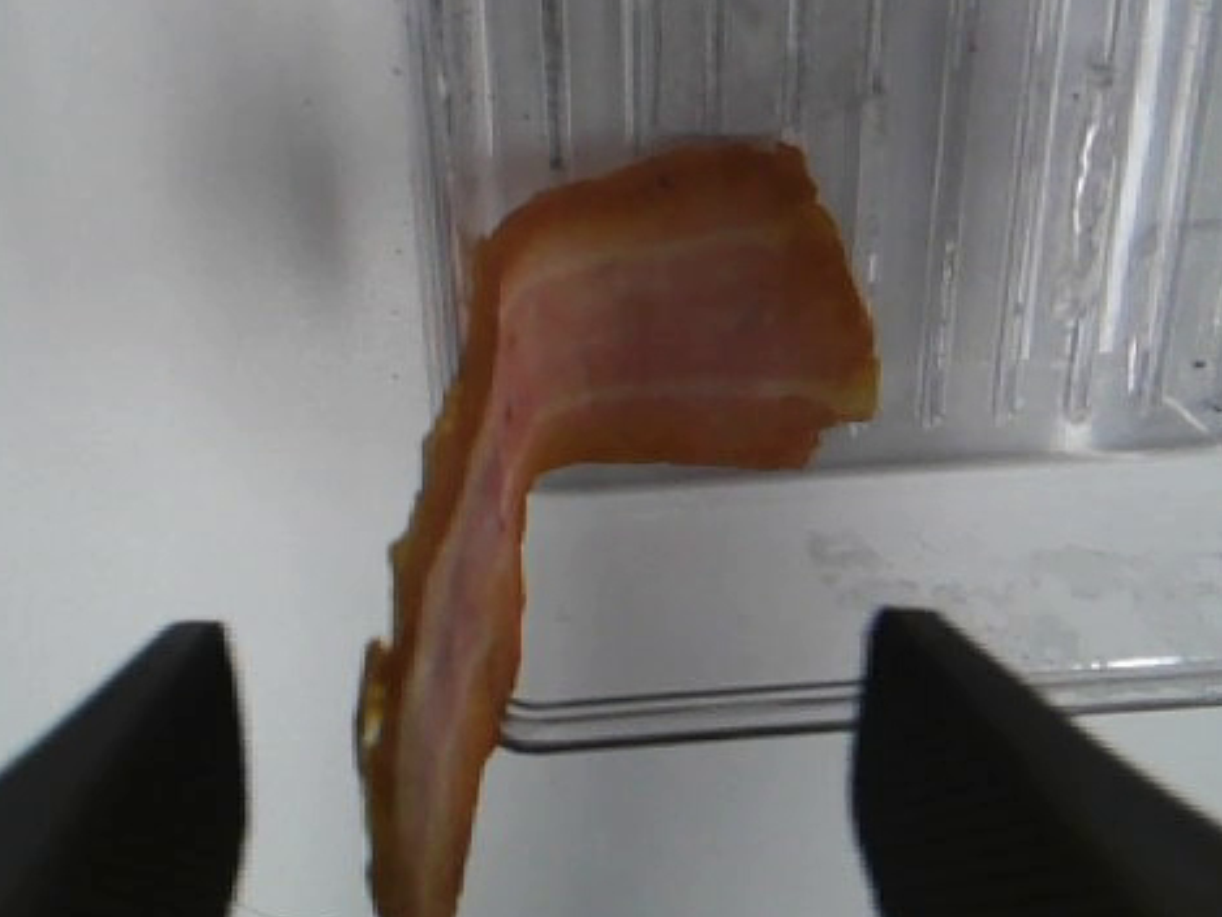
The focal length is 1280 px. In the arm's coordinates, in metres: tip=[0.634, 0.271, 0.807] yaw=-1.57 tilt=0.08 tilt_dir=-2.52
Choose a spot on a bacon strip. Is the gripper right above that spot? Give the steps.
Bacon strip: at (668, 311)
Spot straight below the gripper: (521, 469)
Gap right in the image ≈ 0.022 m
Gap up in the image ≈ 0.012 m
Image right, in the arm's axes = (cos(yaw), sin(yaw)) = (cos(-1.57), sin(-1.57)) = (0.001, -1.000)
Image up, in the arm's axes = (-sin(yaw), cos(yaw)) = (1.000, 0.001)
Move = gap right × image right + gap up × image up = 0.022 × (0.001, -1.000) + 0.012 × (1.000, 0.001) = (0.012, -0.022) m
New position = tip + move = (0.634, 0.271) + (0.012, -0.022) = (0.646, 0.249) m
Length of the move = √(0.012² + (-0.022)²) = 0.025 m
Lined up (within 0.02 m)? 0.025 ≥ 0.02, so no
